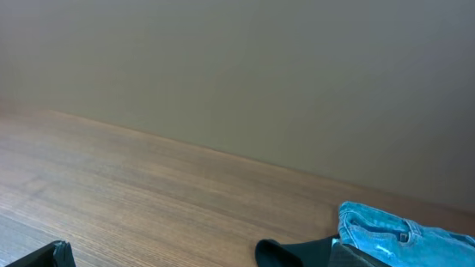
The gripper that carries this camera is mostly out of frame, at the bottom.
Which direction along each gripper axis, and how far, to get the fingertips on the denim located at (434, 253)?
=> 11.5 inches right, 7.5 inches down and 7.7 inches forward
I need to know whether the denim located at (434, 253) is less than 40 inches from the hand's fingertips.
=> yes
